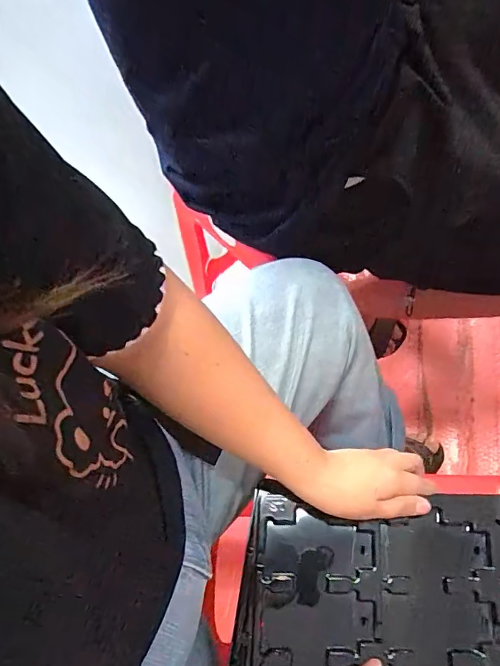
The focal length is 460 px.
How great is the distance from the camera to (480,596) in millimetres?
346

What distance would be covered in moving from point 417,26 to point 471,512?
519mm

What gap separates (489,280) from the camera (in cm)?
59.0

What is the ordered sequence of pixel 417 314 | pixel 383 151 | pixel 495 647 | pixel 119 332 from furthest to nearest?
pixel 417 314, pixel 383 151, pixel 495 647, pixel 119 332

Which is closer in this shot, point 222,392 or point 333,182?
point 222,392

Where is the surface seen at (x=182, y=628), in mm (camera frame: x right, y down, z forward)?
(-51, 221, 311)

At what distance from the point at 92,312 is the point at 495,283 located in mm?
526

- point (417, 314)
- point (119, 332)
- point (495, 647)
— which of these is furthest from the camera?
point (417, 314)

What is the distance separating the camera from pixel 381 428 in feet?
2.009

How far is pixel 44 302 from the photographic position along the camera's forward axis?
0.200 metres

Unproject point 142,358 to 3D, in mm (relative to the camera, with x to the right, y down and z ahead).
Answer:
(-69, 24, 326)

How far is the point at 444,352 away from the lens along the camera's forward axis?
3.404ft

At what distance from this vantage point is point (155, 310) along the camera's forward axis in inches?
12.04

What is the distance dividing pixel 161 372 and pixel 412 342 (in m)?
0.834

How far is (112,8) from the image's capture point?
46.2 cm

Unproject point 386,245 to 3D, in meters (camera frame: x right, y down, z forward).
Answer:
(0.169, -0.095, 0.570)

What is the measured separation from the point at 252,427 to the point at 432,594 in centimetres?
22.8

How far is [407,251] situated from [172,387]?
0.362 m

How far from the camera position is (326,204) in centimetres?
53.4

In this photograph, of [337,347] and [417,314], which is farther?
[417,314]

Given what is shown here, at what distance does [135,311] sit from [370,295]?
0.541 metres

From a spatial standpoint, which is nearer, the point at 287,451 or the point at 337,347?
the point at 287,451

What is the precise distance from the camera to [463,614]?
1.124ft
